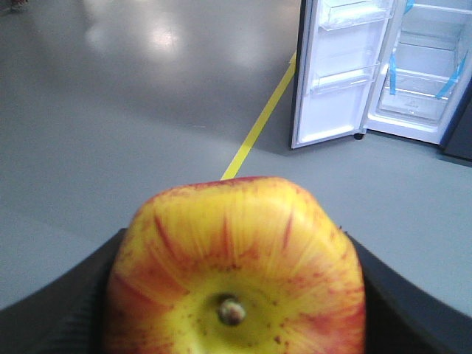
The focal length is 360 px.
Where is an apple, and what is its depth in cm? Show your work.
Position in the image: (237, 268)
Endpoints: (113, 265), (360, 265)
Size in the image = 360 - 113 = 247 px
Real size: about 6.1 cm
Distance = focal length * real size / size in the image = 360 * 6.1 / 247 = 8.9 cm
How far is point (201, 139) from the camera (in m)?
1.906
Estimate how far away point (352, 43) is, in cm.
141.3
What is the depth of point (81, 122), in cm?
206.2
